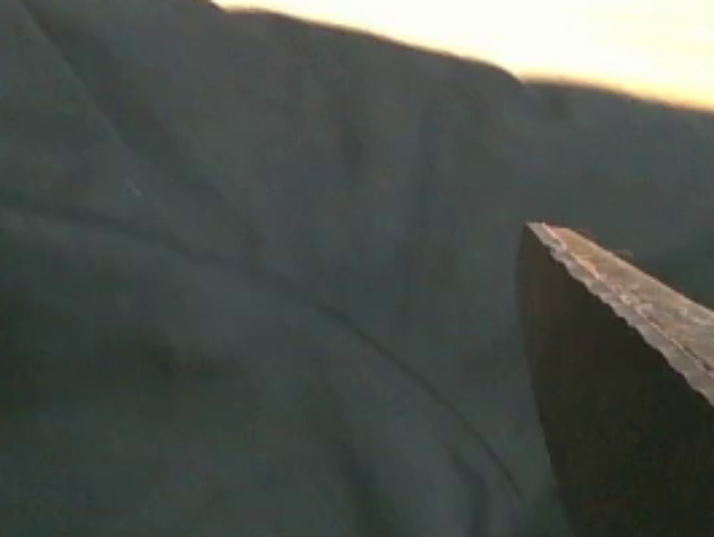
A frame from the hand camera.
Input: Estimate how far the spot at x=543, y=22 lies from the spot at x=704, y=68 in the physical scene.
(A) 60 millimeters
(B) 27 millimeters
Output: A
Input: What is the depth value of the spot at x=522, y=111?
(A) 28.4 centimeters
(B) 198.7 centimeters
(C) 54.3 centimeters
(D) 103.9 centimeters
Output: A
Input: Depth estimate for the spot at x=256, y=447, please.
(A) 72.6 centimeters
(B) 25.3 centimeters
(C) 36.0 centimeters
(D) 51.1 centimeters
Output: B
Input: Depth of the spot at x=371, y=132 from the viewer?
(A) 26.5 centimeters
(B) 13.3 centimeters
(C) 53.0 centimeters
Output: A
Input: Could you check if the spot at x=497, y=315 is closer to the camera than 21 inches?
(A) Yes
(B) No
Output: A
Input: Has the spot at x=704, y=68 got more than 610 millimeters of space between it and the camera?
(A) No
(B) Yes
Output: A
